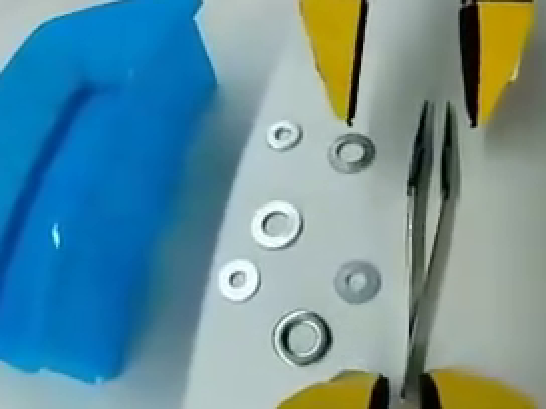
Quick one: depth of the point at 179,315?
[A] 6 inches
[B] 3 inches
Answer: A
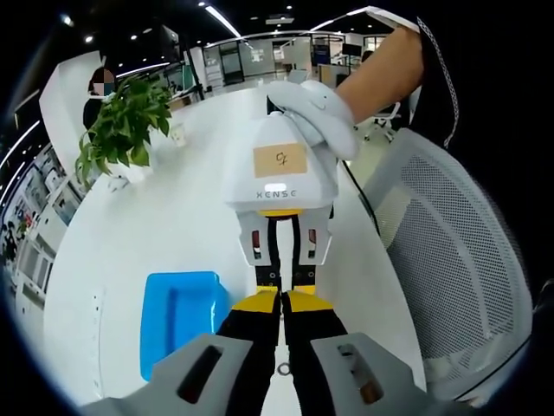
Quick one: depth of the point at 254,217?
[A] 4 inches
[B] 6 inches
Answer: B
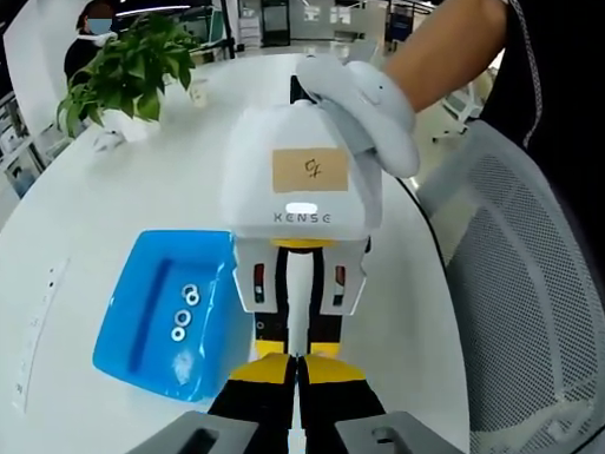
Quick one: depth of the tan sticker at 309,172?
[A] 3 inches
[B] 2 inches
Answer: A
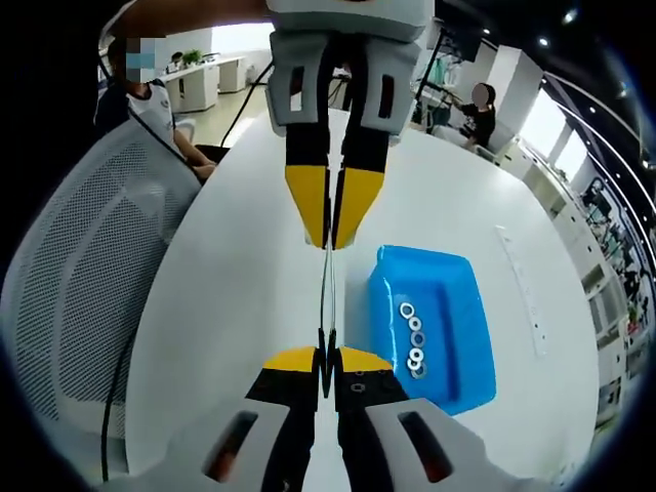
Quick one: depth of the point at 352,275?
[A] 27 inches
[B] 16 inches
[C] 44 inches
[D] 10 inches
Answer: D
